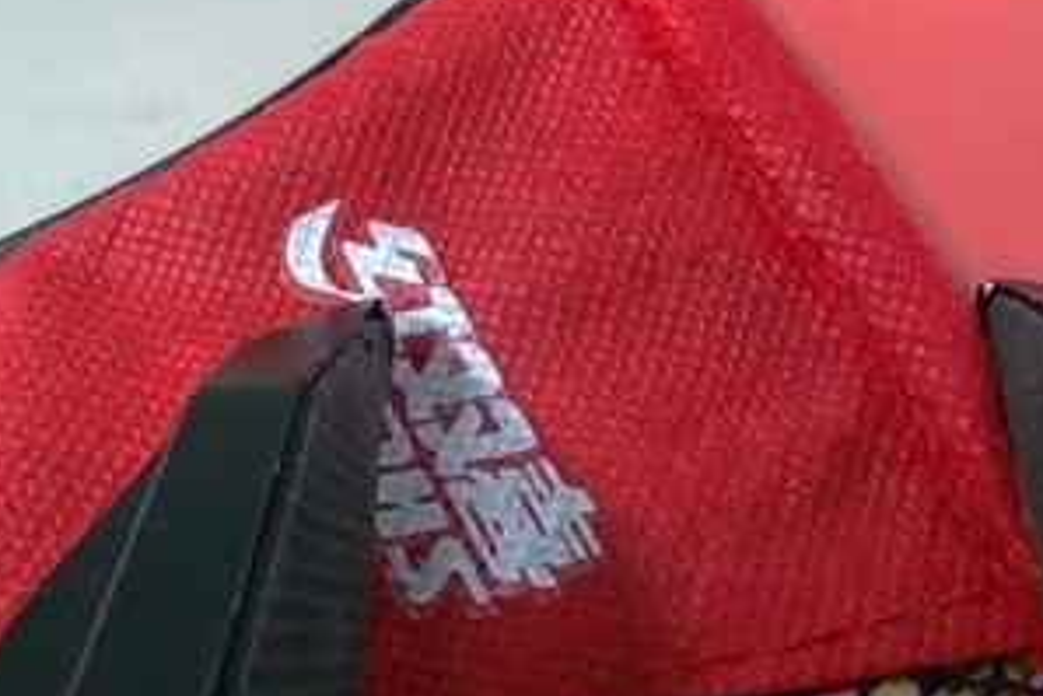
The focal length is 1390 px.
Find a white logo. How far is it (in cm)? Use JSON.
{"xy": [477, 515], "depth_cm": 10.0}
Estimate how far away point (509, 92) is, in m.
0.113
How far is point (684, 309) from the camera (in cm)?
10.6
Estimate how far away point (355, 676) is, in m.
0.082
